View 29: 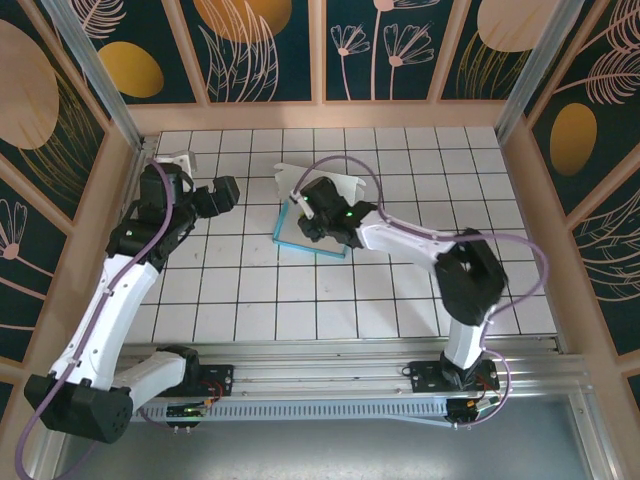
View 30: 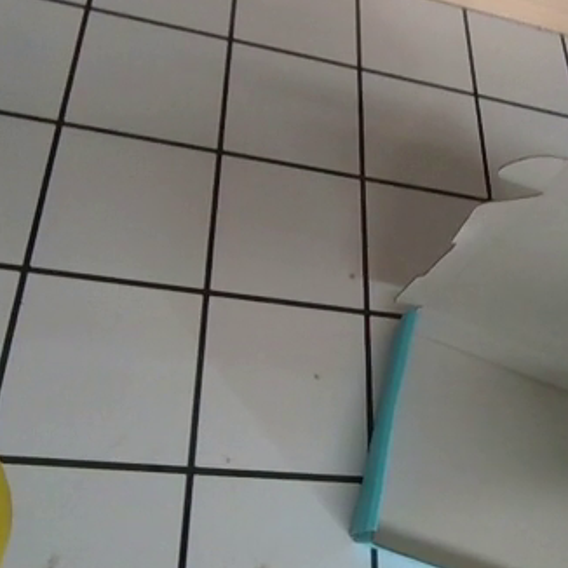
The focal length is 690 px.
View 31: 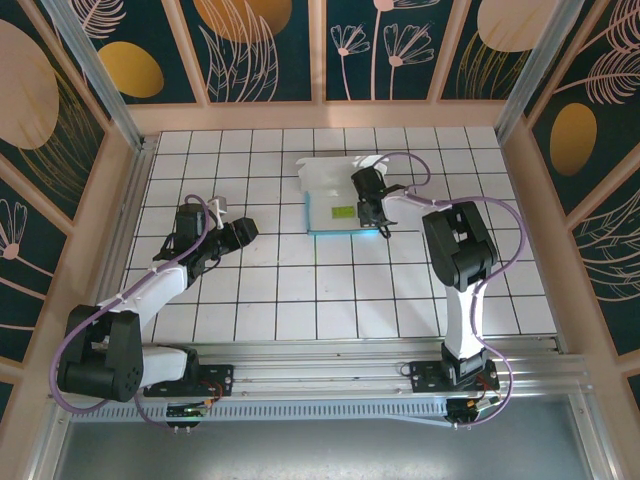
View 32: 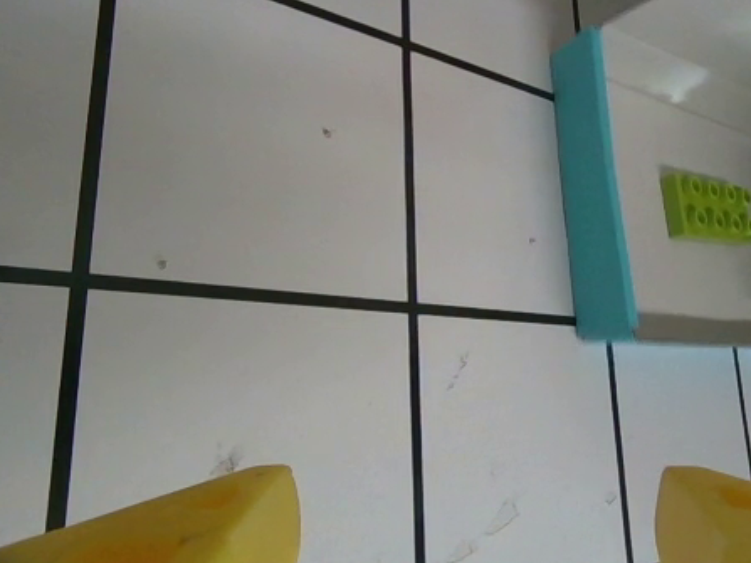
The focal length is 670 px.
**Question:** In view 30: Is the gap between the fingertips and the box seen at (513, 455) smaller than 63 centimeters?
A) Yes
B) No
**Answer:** A)

